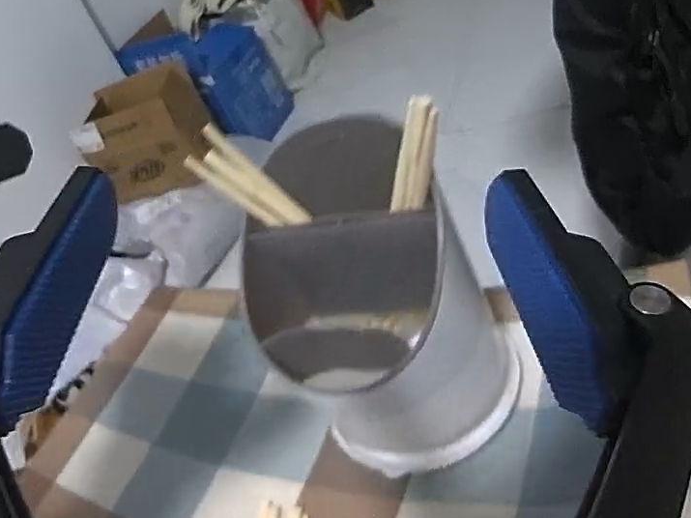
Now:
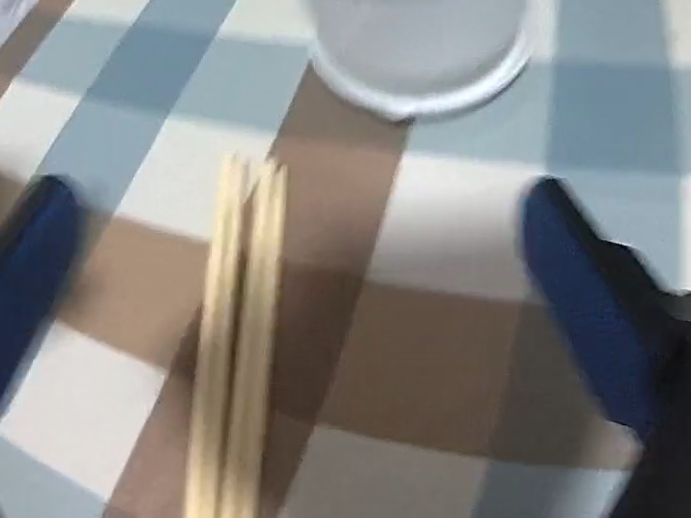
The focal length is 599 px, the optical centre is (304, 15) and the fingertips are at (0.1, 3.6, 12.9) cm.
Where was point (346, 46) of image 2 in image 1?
[352, 428]
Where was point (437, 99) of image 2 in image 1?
[431, 455]
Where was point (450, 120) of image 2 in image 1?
[441, 474]
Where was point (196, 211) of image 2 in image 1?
out of view
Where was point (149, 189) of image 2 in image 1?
out of view
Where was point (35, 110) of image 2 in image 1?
[114, 449]
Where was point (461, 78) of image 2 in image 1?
[451, 438]
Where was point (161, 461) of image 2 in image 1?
out of view
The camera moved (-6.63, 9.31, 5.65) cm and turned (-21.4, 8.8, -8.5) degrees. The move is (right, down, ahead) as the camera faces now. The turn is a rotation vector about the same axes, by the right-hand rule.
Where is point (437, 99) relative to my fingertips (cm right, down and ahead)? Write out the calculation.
Same point in image 1: (431, 455)
Lens distortion: large, but it has little effect on this depth
Without the rotation = (431, 455) rotated by (21.4, -8.8, 8.5) degrees = (284, 176)
Disparity in x = 284 - 437 = -153 px
Pixels from centre = 284 - 304 = -20 px
Depth = (focal length * move right - pixels from centre * move ahead) / disparity = (599 * (-6.63) - (-20) * 5.65) / (-153) = (-3971.37 - (-113)) / (-153) = -3858.37 / (-153) = 25.2 cm
Right of the camera = (x - centre x) * depth / focal length = (437 - 304) * 25.2 / 599 = 5.6 cm
Down from the camera = (y - centre y) * depth / focal length = (99 - 15) * 25.2 / 599 = 3.5 cm
Offset = (right, down, depth) - fingertips = (5.6, 3.5, 25.2) - (0.1, 3.6, 12.9) = (5.5, -0.1, 12.3) cm
Would closing now pinch that exact spot? no
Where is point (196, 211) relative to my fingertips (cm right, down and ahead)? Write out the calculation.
Same point in image 1: out of view, so can't triangulate
Depth: about 25.9 cm
Right of the camera: about -4.9 cm
Down from the camera: about 8.9 cm
Offset = (right, down, depth) - fingertips = (-4.9, 8.9, 25.9) - (0.1, 3.6, 12.9) = (-5.0, 5.3, 13.0) cm
Would closing now pinch that exact spot? no
